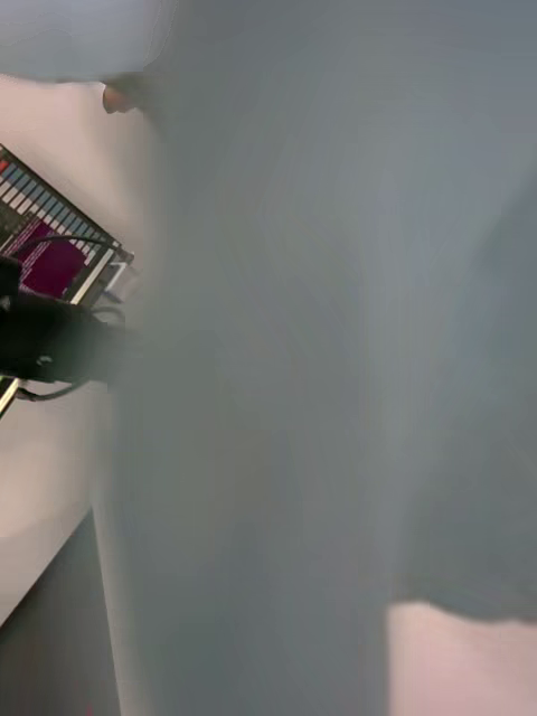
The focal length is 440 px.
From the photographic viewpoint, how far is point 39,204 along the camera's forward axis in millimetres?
1805

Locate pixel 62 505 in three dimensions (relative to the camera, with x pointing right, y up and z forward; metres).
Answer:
(-1.123, -0.816, 2.447)

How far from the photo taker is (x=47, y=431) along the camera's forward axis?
2.239 metres

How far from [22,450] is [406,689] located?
2356 mm

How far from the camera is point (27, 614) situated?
7.981ft

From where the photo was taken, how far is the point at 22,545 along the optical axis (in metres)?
2.418

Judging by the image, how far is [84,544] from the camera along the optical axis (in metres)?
2.429

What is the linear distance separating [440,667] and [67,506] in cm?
257.0

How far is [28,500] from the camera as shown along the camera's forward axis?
2.342m

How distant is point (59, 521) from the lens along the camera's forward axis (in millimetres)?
2479

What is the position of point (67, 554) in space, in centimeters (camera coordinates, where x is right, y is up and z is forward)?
(-111.7, -111.8, 249.9)

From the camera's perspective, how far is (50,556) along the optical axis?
253.2cm

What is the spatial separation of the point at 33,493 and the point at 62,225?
4.687ft

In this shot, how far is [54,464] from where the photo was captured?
2.330 meters

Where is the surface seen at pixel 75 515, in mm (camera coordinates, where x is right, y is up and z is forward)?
(-1074, -894, 2507)
